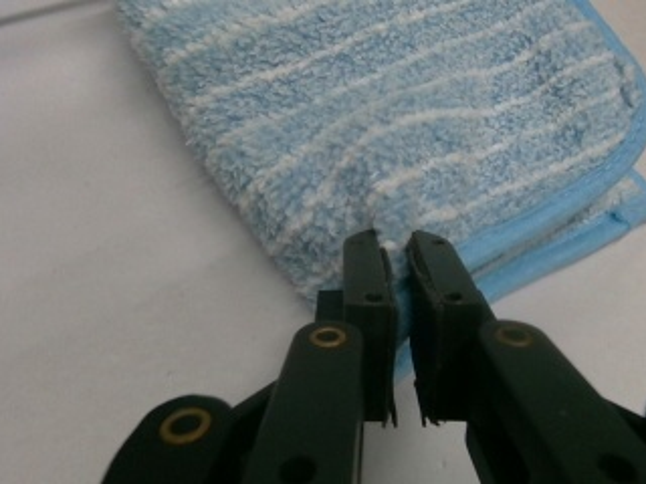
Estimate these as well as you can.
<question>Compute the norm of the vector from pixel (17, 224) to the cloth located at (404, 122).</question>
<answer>100 mm</answer>
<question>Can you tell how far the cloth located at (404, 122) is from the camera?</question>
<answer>99 mm</answer>
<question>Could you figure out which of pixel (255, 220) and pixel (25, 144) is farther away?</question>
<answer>pixel (25, 144)</answer>
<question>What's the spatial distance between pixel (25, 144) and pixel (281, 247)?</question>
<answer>85 mm</answer>
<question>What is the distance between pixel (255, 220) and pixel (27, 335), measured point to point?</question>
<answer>62 mm</answer>
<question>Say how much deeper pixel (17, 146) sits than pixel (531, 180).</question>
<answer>20 mm</answer>
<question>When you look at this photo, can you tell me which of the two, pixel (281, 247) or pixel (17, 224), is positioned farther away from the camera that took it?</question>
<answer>pixel (17, 224)</answer>
